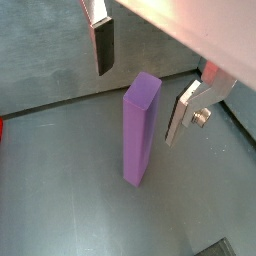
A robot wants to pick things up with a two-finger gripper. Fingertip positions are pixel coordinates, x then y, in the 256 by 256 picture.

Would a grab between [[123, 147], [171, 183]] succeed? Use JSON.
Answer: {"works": false, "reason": "finger_hits_object"}

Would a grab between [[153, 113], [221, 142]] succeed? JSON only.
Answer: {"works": false, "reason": "finger_hits_object"}

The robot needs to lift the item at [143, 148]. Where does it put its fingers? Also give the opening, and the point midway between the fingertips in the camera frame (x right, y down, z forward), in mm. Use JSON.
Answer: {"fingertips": [[120, 111], [162, 135]], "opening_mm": 44, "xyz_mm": [15, -5, 148]}

